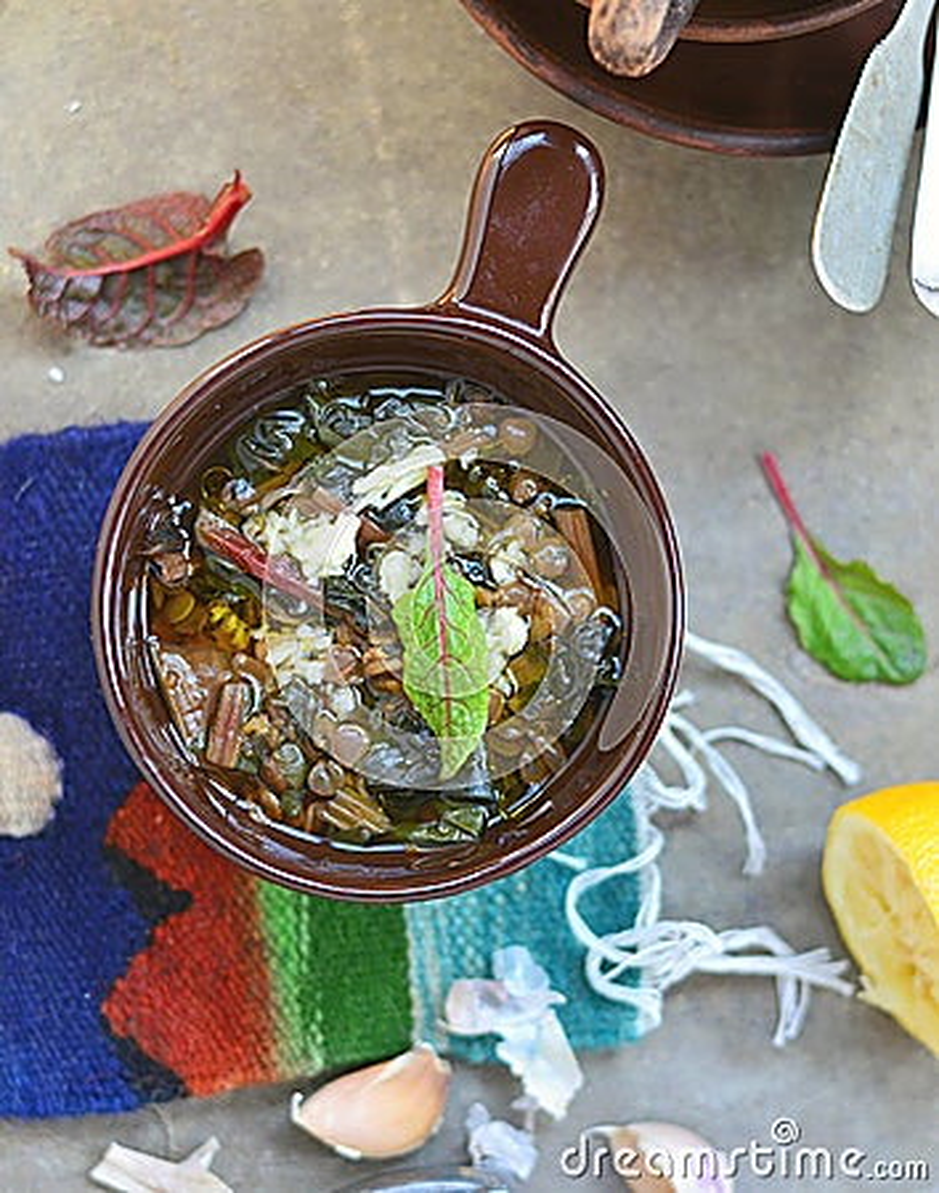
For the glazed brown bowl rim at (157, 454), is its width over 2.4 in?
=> yes
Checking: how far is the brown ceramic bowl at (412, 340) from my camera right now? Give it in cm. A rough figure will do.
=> It's about 60 cm away.
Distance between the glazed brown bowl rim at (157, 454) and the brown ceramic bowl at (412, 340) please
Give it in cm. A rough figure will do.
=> The distance is about 6 cm.
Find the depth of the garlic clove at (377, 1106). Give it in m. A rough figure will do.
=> The garlic clove at (377, 1106) sits about 0.67 m away.
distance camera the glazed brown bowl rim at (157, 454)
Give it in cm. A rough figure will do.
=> The glazed brown bowl rim at (157, 454) sits about 60 cm away.
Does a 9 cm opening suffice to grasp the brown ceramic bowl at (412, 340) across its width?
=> no
